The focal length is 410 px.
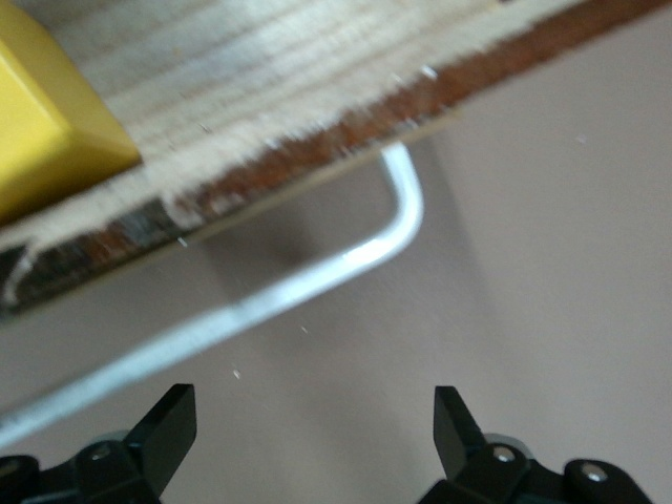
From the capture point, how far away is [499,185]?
286 millimetres

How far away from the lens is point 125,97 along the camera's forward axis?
7.13 inches

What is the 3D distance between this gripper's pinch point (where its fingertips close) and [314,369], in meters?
0.121

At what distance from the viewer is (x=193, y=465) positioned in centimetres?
28.0

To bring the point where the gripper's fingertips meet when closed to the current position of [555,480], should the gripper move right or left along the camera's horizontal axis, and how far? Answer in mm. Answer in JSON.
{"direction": "right", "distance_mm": 65}

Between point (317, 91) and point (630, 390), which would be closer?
point (317, 91)

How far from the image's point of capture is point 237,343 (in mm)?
274

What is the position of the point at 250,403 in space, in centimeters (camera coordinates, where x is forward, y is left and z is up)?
(28.0, 6.1, -10.2)

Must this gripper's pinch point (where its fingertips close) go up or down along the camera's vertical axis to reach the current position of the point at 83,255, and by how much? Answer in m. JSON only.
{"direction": "up", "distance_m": 0.062}

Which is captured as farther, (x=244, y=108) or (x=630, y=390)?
(x=630, y=390)

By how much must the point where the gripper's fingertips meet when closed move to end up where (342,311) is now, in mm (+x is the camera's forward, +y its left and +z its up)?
(117, -13, 24)

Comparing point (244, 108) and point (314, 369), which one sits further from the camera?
point (314, 369)

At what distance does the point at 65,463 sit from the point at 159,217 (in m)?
0.072

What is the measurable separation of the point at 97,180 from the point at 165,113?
0.065m

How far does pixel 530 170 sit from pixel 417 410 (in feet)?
0.627

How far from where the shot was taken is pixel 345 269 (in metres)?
0.278

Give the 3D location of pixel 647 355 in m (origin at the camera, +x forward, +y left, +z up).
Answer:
(0.320, -0.244, -0.078)

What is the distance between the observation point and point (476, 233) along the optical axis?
0.288m

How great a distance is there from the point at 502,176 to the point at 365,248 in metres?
0.109

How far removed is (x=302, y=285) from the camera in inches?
10.85

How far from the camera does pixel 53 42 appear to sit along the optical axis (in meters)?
0.166

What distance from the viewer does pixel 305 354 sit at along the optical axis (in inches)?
11.07

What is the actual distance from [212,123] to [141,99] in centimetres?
3.3

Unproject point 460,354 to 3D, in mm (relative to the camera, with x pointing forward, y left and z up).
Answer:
(298, -89, -72)

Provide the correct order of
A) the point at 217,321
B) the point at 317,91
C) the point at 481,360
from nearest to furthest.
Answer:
1. the point at 317,91
2. the point at 217,321
3. the point at 481,360

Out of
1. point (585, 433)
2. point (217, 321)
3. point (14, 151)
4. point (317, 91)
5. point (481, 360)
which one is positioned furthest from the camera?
point (585, 433)

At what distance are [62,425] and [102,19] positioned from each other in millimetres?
246
